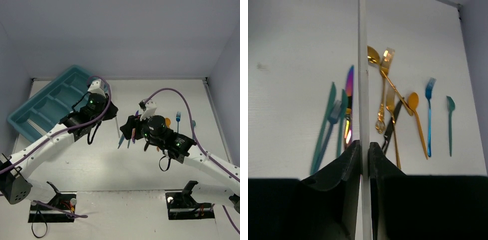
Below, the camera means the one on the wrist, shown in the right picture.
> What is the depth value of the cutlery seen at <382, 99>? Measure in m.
0.458 m
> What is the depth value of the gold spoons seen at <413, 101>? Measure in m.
0.496 m
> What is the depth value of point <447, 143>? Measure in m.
0.545 m
